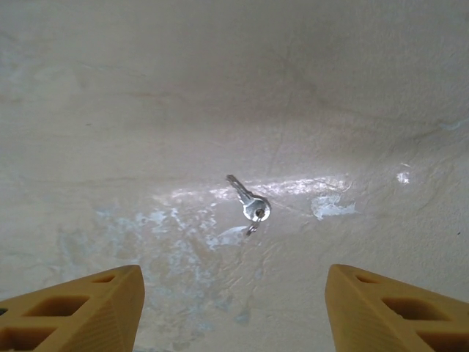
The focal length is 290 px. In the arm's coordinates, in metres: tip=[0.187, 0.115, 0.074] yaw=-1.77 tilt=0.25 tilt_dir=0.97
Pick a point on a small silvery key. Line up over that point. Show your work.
Small silvery key: pixel (256, 207)
Where the gripper would land: (265, 200)
Offset right in the picture ≈ -0.004 m
Offset up in the picture ≈ -0.005 m
Picture right, in the arm's axes = (cos(yaw), sin(yaw)) = (cos(-1.77), sin(-1.77)) = (-0.198, -0.980)
Picture up, in the arm's axes = (-sin(yaw), cos(yaw)) = (0.980, -0.198)
Move = offset right * picture right + offset up * picture up = -0.004 * (-0.198, -0.980) + (-0.005) * (0.980, -0.198) = (-0.004, 0.005) m
Target = tip + move = (0.187, 0.115) + (-0.004, 0.005) = (0.183, 0.120) m
Distance to move = sqrt((-0.004)^2 + 0.005^2) = 0.006 m
Lined up already (within 0.02 m)? 0.006 < 0.02, so yes
